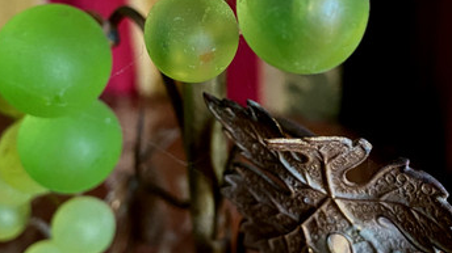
Prompt: what depth is point (337, 176) at
(in cm) Round it. Number only.
Response: 18

Prompt: Find out if the curled metal tendril at (141, 24) is farther than 40 cm from the camera
True or false?
Response: False.

Prompt: Estimate the real-world distance between the curled metal tendril at (141, 24) and the grape cluster at (47, 151). (in cm) Round it. Number only.
Response: 3

Prompt: Point (337, 176) is how far from point (446, 231)? (in cm) Round it. Number only.
Response: 2

Prompt: camera to the grape cluster at (47, 151) distance pls
(in cm) Round it. Number only.
Response: 20

